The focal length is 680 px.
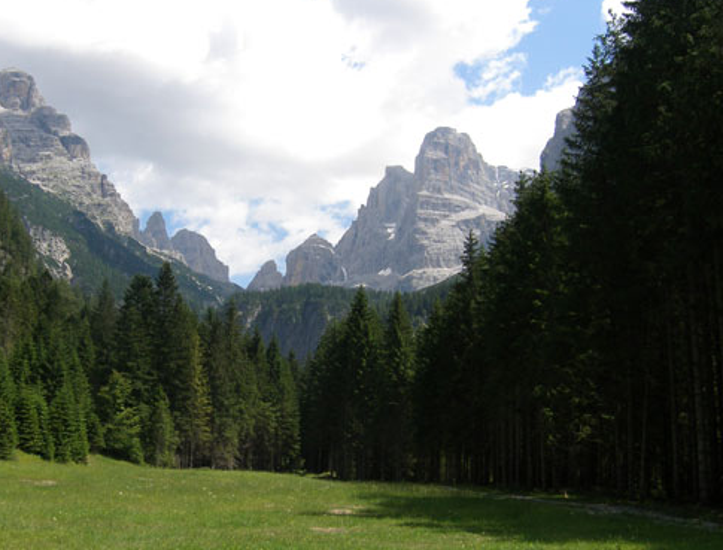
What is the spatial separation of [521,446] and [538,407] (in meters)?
5.44

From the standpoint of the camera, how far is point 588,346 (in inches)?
1389

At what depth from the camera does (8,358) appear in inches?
2757

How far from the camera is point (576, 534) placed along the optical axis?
19.8m

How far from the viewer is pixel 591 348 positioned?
34.9 metres

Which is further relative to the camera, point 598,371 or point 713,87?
point 598,371

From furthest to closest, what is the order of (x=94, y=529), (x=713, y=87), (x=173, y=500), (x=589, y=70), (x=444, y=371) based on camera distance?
(x=444, y=371)
(x=589, y=70)
(x=173, y=500)
(x=713, y=87)
(x=94, y=529)

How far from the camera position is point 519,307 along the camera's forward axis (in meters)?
43.5

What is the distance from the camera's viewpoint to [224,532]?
19.1 meters

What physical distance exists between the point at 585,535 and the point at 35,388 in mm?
52916

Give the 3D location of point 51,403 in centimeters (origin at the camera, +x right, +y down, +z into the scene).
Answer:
(-2791, 1159, 5738)

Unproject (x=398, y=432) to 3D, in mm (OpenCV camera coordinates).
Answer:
(3762, 16936, 72935)

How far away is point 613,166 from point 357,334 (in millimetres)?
52675

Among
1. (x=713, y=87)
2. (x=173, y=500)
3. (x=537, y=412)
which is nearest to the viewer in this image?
(x=713, y=87)

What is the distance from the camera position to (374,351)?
76.9m

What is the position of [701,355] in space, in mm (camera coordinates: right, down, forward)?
(13546, 3352, 29773)

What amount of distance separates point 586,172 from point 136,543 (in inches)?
981

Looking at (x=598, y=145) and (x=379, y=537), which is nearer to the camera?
(x=379, y=537)

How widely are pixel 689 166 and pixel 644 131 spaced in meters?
3.18

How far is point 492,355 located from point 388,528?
82.0 ft

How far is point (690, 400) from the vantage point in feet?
95.0

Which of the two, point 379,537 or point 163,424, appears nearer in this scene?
point 379,537

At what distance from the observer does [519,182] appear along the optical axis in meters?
48.4
